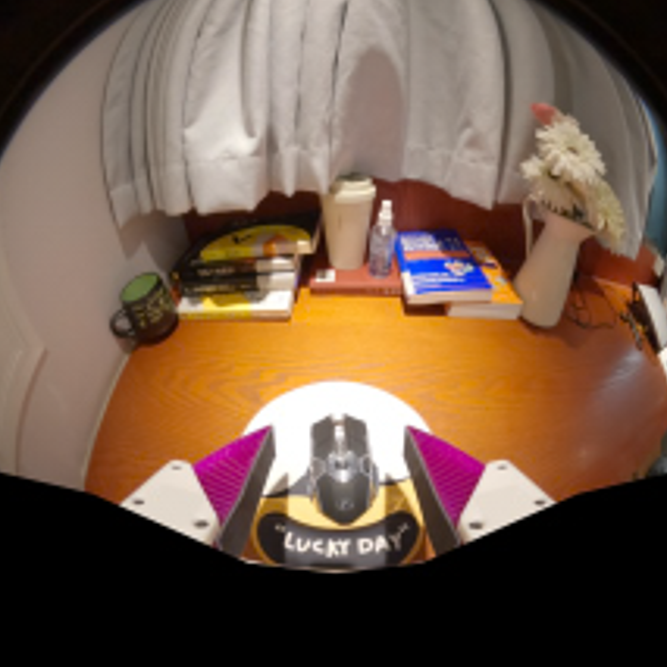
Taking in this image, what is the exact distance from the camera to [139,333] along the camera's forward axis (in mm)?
379

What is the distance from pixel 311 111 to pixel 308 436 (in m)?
0.40

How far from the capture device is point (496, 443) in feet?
0.92

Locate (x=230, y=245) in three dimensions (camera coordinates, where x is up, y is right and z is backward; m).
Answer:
(0.155, -0.185, -0.447)

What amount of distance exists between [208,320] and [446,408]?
1.324ft

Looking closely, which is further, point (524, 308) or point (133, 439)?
point (524, 308)

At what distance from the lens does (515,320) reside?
42.5 cm

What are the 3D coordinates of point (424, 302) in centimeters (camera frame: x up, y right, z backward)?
(4.9, 14.3, -41.5)

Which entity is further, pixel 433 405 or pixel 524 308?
pixel 524 308

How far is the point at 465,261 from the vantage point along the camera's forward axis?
1.477ft

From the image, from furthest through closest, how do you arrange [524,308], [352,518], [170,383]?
[524,308], [170,383], [352,518]

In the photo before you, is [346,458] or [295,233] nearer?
[346,458]

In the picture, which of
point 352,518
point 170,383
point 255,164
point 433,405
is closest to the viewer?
point 352,518

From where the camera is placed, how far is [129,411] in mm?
317

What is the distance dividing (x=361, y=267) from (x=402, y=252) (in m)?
0.09

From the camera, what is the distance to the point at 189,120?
227 mm

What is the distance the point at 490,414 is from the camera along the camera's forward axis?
0.31 m

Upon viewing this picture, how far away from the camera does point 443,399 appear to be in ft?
1.09

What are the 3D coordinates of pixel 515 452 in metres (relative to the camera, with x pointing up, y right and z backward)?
(-0.154, 0.230, -0.265)

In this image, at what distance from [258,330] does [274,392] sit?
0.12 metres

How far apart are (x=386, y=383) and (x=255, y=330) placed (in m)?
0.22

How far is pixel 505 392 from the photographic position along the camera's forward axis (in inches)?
12.93

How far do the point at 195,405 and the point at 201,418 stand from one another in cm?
2.4
